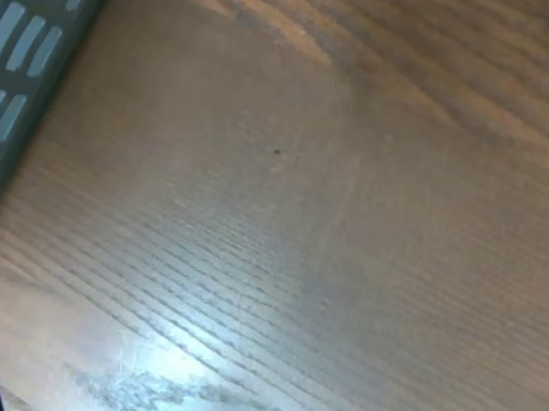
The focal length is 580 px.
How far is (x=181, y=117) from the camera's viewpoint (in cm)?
32.3

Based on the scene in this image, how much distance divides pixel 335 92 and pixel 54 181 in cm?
16.5

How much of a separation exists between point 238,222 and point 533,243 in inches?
6.29

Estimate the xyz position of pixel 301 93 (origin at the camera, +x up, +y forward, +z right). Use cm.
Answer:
(6.1, 31.7, 1.5)

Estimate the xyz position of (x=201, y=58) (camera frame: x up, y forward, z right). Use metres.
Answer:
(0.081, 0.321, -0.041)

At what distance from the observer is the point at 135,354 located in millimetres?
329

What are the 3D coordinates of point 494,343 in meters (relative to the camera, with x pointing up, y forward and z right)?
(-0.075, 0.313, 0.119)

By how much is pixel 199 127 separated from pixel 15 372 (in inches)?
6.97

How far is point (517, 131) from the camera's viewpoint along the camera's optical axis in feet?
1.013

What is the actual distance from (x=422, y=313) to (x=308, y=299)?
63 millimetres

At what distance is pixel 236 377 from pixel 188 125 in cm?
14.3

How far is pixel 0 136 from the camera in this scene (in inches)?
11.05

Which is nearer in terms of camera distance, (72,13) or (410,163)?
(72,13)

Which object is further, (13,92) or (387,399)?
(387,399)

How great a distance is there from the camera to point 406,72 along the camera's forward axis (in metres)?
0.313

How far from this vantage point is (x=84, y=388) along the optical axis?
1.088 ft

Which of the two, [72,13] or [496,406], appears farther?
[496,406]

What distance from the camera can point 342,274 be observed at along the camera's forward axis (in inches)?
12.55

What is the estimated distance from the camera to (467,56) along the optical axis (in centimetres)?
31.0

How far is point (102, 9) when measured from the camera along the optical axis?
0.324m

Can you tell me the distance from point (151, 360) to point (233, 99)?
0.504ft
